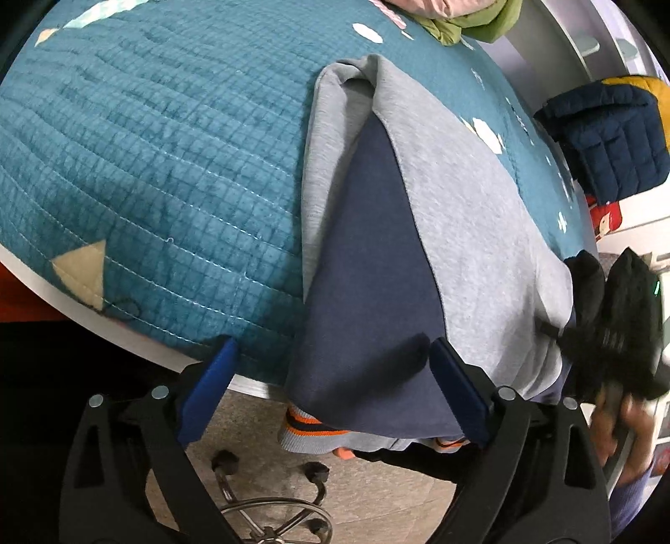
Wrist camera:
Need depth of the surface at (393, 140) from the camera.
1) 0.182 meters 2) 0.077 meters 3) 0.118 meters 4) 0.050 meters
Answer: 3
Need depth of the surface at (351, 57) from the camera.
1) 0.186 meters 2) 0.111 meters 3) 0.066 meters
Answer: 1
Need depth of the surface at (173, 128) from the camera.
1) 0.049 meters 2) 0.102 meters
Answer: 2
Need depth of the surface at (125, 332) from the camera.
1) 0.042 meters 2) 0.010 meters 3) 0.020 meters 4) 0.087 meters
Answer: 4
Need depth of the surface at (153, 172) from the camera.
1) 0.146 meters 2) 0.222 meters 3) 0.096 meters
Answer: 3
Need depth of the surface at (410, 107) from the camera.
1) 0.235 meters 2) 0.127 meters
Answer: 2
